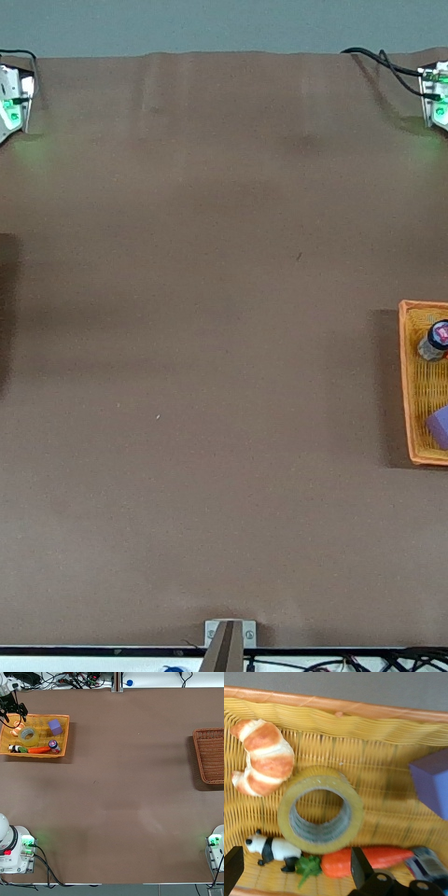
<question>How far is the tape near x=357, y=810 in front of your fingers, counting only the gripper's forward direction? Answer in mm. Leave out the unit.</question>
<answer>68</answer>
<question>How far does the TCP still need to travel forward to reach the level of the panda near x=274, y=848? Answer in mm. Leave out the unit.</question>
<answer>115</answer>
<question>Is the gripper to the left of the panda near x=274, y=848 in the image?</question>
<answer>No.</answer>
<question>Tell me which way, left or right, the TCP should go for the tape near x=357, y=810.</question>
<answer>right</answer>
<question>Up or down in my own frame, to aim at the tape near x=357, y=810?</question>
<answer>up</answer>
